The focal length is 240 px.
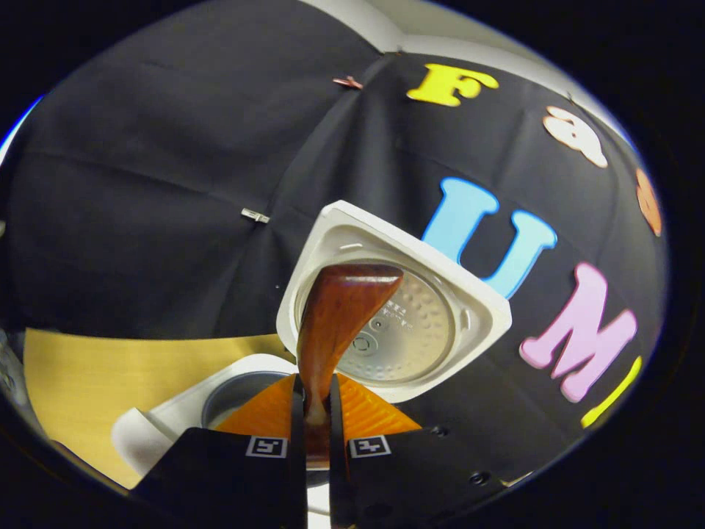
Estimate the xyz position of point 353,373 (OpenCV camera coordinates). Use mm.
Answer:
(6, 148, 257)

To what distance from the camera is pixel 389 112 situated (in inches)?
25.16

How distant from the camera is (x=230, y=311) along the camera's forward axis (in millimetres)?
871

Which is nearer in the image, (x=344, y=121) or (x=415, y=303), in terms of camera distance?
(x=415, y=303)

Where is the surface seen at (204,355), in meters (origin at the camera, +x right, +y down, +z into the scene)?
(-0.277, 0.202, 0.355)

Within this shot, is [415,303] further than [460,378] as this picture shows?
No

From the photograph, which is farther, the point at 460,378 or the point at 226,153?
the point at 226,153

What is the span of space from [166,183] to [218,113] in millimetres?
337

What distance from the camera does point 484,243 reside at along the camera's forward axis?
1.773 ft

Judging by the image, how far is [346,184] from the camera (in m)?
0.703

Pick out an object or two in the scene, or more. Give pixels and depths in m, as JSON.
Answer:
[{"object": "raised lid", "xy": [476, 312], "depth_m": 0.195}, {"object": "dark brown wooden spoon", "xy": [337, 315], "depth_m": 0.090}]

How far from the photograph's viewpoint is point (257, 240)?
825 mm

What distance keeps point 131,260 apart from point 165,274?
5.99 inches

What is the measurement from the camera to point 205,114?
0.517 meters

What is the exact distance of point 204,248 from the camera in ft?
2.537

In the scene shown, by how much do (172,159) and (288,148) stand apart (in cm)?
45.0

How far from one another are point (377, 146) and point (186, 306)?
96.9 cm

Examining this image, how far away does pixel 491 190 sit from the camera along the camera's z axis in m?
0.534
